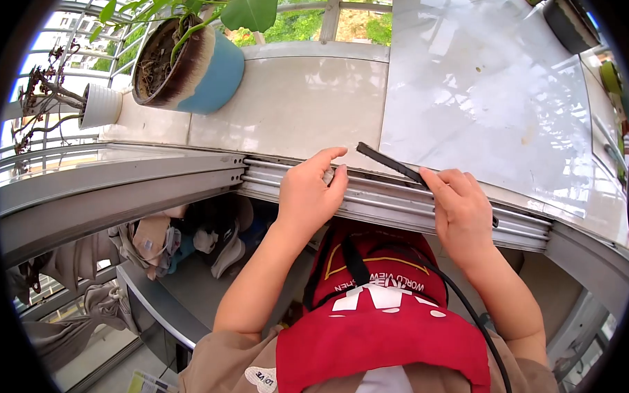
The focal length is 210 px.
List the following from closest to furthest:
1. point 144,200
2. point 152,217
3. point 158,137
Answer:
point 144,200
point 152,217
point 158,137

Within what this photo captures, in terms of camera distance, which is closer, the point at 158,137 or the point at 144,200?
the point at 144,200

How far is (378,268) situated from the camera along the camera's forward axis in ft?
1.131

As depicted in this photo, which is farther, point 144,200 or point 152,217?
point 152,217

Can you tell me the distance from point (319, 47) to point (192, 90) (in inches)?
9.05

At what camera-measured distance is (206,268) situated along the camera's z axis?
62.7cm

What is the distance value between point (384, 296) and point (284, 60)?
1.371 ft

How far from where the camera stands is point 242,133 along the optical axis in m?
0.374

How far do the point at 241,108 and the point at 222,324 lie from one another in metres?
0.375

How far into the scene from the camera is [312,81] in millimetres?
326

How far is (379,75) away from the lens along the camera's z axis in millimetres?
298

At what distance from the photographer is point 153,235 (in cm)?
35.9

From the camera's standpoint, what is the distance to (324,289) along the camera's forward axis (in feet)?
1.223

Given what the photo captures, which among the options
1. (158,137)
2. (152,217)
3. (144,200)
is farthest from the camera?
(158,137)

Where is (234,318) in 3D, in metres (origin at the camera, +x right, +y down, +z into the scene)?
(-0.115, 0.173, 0.250)

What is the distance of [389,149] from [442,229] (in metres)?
0.153

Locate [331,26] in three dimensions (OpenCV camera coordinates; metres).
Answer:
(0.029, -0.310, 0.295)

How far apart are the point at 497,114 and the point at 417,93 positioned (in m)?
0.162

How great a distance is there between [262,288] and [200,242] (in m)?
0.368

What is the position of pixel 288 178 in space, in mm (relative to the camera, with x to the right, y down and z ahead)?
(-31, -22, 255)

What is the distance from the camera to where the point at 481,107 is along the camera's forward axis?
0.255 m

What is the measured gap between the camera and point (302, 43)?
32.0 cm
